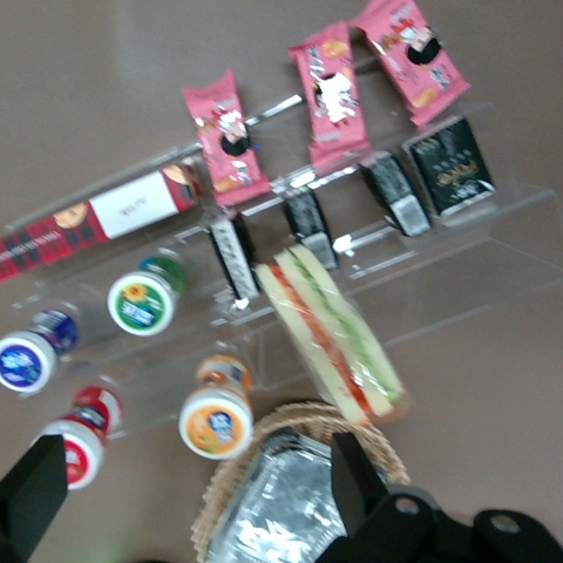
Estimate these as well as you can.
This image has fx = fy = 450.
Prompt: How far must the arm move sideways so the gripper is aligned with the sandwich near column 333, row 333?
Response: 8.5 cm right.

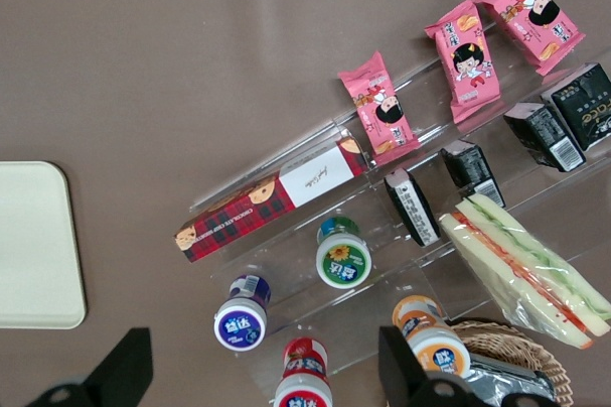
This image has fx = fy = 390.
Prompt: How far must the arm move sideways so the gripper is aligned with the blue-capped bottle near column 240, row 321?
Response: 4.7 cm left.

